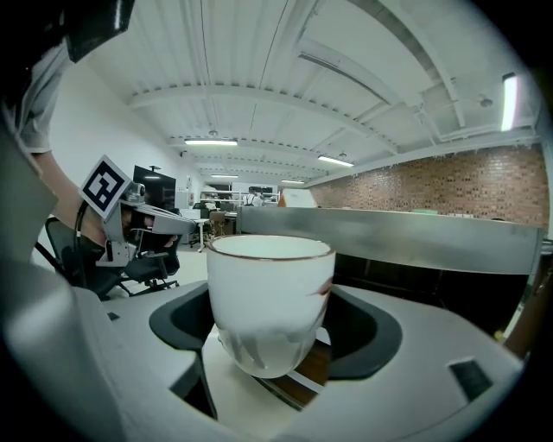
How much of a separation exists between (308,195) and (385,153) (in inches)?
164.66

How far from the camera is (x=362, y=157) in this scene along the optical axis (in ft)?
11.029

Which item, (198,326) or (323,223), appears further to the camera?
(323,223)

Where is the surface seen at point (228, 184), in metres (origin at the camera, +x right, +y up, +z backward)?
(-1.768, 1.414, -4.815)

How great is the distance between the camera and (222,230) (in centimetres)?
52.3

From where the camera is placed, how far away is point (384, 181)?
111.68 inches

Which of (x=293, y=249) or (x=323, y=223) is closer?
(x=293, y=249)

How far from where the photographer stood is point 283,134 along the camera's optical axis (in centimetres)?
276.6

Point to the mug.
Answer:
[272,285]

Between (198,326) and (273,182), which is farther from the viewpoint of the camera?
(273,182)

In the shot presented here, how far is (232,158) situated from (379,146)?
4526 mm

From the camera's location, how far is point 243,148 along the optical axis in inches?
139.58

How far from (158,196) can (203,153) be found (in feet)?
8.187

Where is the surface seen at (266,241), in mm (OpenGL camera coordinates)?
(-7, -18, -111)

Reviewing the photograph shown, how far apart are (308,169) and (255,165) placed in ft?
6.755

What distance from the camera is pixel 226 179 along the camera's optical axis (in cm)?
476.5

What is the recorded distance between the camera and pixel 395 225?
15.4 cm

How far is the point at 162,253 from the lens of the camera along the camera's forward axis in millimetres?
1015
